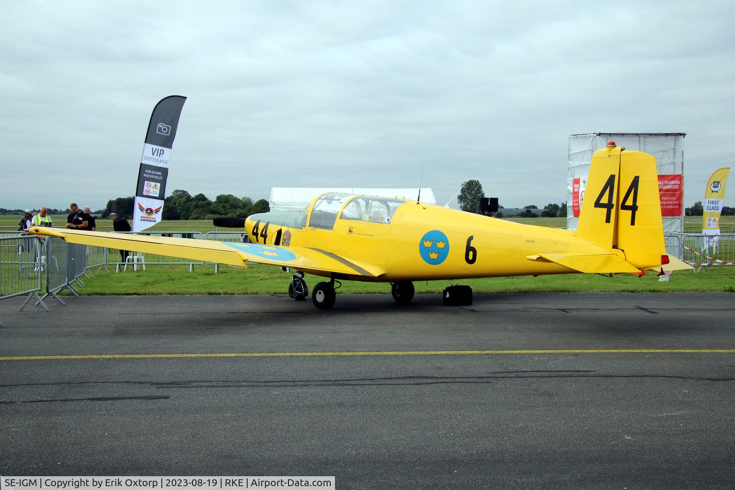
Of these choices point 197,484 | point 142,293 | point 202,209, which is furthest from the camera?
point 202,209

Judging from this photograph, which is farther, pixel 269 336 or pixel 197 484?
pixel 269 336

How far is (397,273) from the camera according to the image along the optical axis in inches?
408

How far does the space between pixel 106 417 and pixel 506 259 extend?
654 centimetres

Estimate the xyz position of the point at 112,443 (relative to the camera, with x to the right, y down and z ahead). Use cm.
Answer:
(-189, 147, 413)

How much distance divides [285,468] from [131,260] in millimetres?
17001

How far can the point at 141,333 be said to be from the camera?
8266 millimetres

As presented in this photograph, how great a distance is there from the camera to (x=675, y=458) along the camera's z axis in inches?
153

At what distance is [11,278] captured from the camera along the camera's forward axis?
396 inches

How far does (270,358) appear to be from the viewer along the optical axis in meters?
6.71

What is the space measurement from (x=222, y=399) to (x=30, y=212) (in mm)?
22048

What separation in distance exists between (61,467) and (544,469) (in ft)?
10.6

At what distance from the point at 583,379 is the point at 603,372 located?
0.40 meters

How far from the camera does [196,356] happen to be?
6.79 m

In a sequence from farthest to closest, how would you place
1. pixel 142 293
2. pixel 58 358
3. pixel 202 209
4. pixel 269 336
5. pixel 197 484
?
1. pixel 202 209
2. pixel 142 293
3. pixel 269 336
4. pixel 58 358
5. pixel 197 484

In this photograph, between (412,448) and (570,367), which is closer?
(412,448)

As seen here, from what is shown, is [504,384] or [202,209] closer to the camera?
[504,384]

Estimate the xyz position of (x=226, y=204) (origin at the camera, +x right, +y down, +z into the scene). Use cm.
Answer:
(-1387, -401, 5484)

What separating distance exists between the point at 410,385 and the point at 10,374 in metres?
4.26

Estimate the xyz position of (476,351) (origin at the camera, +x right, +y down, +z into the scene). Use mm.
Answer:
(1376, 1352, 7051)

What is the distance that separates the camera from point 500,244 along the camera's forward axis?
9.33m

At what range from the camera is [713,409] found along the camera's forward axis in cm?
488

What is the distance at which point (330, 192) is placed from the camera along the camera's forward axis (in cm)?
1176
